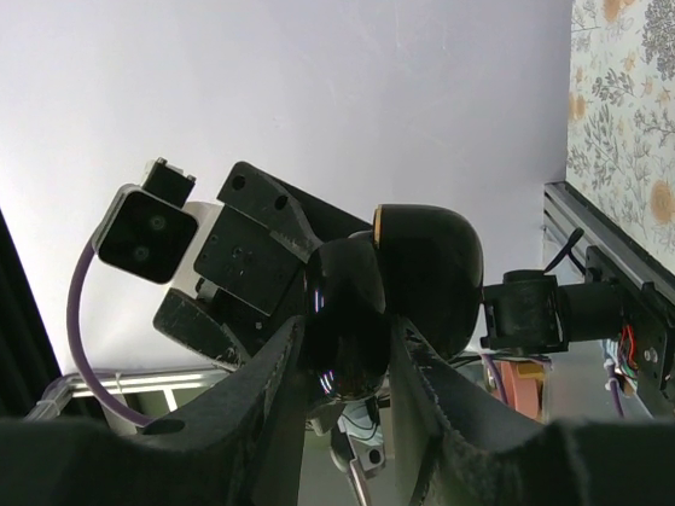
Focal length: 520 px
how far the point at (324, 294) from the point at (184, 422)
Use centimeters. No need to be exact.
The distance is about 6 cm.
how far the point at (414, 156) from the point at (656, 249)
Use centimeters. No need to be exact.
The distance is about 41 cm.
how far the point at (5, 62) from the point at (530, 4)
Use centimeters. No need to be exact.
The distance is about 77 cm.
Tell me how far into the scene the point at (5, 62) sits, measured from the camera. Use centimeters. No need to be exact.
The point at (5, 62) sits about 80 cm away.
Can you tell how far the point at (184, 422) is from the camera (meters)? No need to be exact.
It's roughly 0.07 m from the lens.
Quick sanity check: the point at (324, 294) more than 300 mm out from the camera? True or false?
False.
